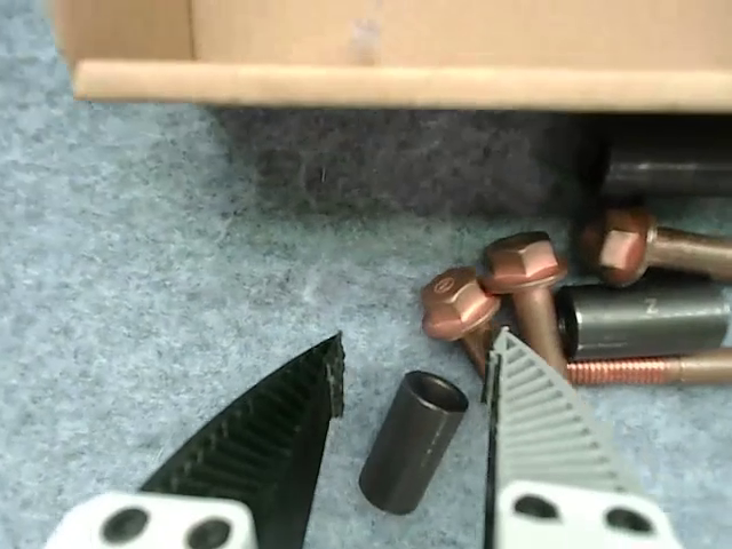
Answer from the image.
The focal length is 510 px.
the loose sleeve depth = 128 millimeters
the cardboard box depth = 67 millimeters
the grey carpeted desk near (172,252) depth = 130 millimeters
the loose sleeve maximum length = 37 millimeters
